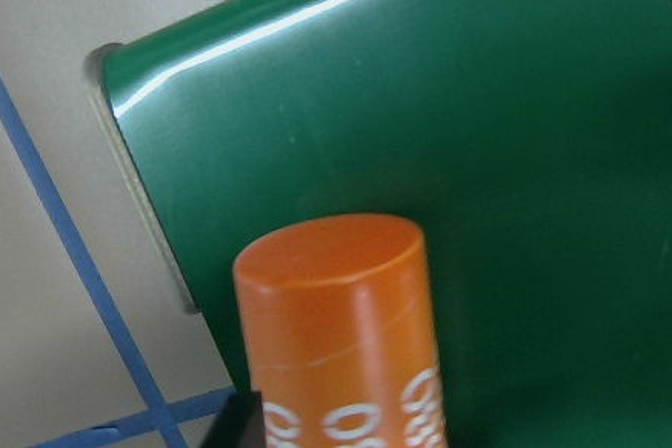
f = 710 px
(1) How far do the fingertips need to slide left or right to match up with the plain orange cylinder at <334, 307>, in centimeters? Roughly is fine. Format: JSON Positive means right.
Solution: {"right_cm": -3}
